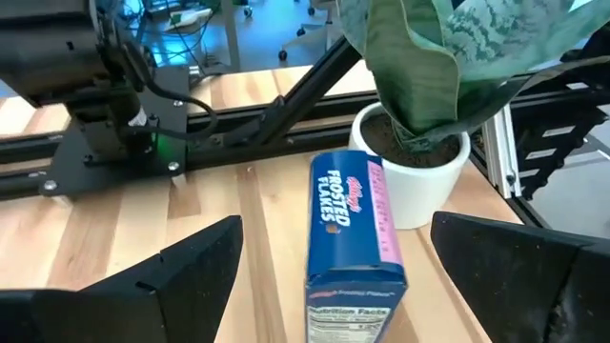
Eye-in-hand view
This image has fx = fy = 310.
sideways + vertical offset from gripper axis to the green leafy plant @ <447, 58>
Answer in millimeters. 57 to the right and 57 up
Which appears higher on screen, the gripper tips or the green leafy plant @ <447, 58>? the green leafy plant @ <447, 58>
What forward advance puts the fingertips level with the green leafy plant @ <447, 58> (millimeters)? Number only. 62
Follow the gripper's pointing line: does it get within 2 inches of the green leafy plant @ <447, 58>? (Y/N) N
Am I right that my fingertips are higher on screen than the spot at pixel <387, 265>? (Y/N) Y
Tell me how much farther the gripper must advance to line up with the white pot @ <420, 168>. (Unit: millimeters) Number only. 145
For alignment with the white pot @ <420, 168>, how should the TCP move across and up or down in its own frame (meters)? 0.083 to the right and 0.027 down
